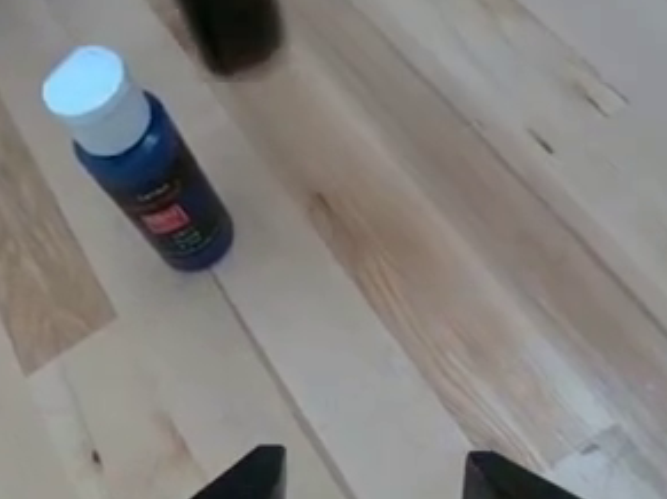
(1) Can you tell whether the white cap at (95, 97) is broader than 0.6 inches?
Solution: yes
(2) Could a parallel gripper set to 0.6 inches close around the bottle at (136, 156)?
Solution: no
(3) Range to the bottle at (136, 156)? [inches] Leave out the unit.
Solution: 9.5
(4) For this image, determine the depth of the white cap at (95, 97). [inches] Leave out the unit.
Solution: 8.7
